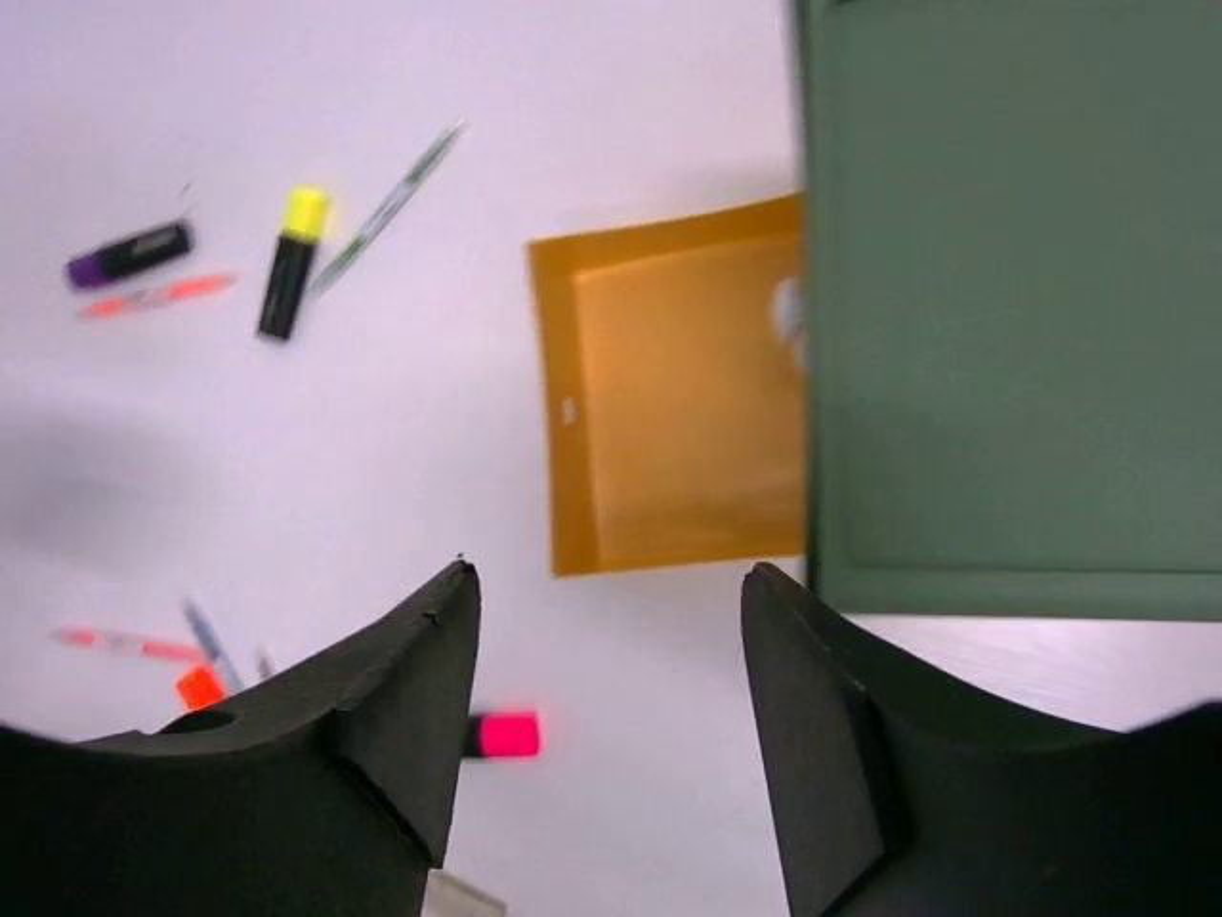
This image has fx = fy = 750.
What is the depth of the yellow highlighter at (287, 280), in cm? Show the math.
Real size ≈ 10.5 cm
Edges: (272, 337), (313, 188)
Size in pixels = √((313 - 272)² + (337 - 188)²) = 155 px
Depth = focal length · real size / size in pixels = 750 · 10.5 / 155 = 50.8 cm
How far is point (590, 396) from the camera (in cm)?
45.7
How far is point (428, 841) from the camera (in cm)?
10.6
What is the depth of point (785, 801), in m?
0.113
